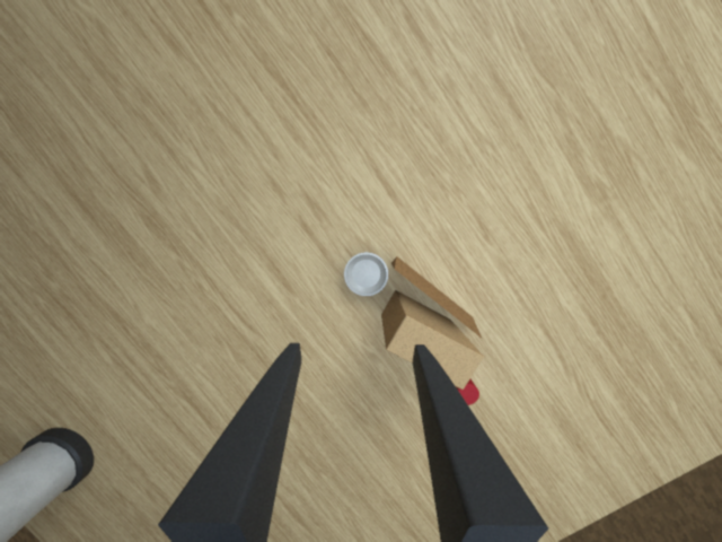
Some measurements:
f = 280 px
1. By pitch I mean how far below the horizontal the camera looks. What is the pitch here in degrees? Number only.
81
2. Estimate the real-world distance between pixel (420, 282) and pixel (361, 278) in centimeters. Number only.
7.4
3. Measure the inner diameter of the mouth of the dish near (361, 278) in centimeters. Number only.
5.0
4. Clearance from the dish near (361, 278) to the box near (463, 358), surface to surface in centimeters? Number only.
1.5
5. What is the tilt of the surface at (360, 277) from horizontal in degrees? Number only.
1
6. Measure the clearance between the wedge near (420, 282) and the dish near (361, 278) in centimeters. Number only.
0.6
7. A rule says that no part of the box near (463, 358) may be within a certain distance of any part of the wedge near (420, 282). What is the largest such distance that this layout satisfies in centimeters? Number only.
0.8
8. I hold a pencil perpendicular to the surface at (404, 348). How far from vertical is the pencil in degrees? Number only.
0
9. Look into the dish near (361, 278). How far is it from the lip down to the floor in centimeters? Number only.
0.7
